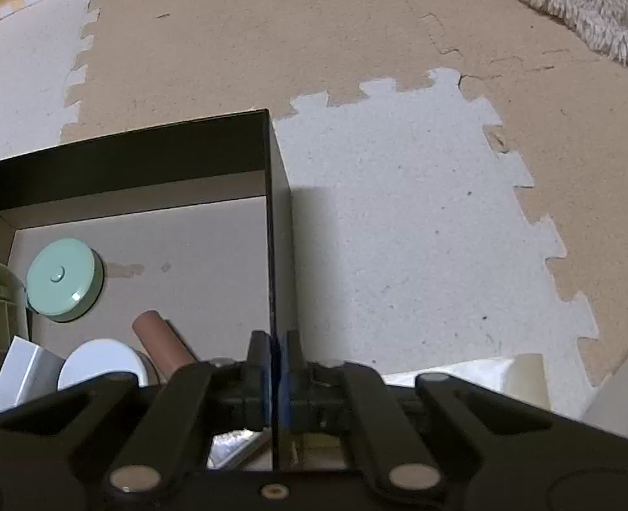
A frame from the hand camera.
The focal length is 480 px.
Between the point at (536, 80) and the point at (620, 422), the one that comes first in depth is the point at (620, 422).
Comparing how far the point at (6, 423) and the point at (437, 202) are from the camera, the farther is the point at (437, 202).
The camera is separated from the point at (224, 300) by 240 mm.
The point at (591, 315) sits 218 mm from the camera.
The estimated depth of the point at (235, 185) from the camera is 255 mm.
